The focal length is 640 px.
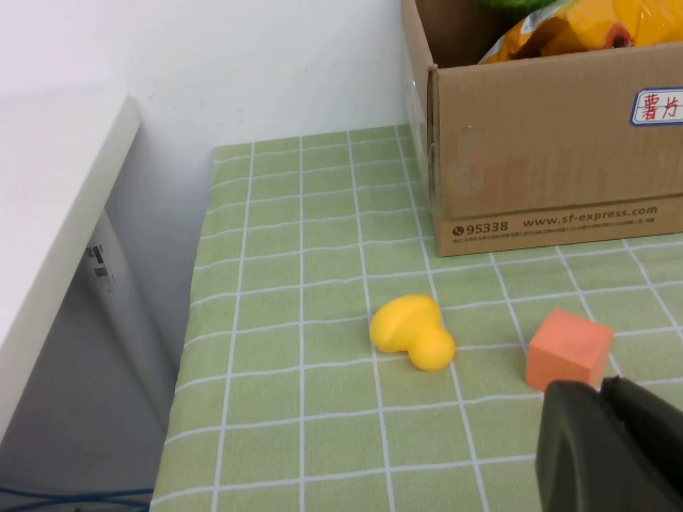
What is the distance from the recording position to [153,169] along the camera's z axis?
28.31 inches

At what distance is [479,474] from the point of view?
1.214 ft

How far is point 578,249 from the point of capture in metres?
0.510

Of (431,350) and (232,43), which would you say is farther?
(232,43)

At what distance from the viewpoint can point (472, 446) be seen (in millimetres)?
384

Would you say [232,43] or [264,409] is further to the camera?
[232,43]

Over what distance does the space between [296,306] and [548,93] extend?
23.3 centimetres

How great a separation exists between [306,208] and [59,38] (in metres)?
0.292

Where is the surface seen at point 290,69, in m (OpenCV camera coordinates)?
(-0.047, -0.197, 0.651)

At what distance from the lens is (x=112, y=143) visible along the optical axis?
613 millimetres

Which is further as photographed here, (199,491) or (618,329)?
(618,329)

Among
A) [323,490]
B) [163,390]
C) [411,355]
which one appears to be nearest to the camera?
[323,490]

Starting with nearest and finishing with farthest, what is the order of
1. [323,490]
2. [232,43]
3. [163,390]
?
[323,490], [232,43], [163,390]

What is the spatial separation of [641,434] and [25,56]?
68.3 centimetres

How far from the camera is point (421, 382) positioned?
0.425 m

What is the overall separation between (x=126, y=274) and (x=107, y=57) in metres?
0.222

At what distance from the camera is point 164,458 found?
39.9 cm

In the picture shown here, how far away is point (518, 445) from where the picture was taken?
38.1 cm

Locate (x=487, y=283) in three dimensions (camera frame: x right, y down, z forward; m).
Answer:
(0.114, 0.014, 0.491)

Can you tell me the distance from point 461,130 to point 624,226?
0.163m

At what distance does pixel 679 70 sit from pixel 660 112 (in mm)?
29

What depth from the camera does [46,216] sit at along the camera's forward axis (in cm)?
50.7

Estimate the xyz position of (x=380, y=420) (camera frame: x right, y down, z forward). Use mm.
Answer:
(27, 98, 404)
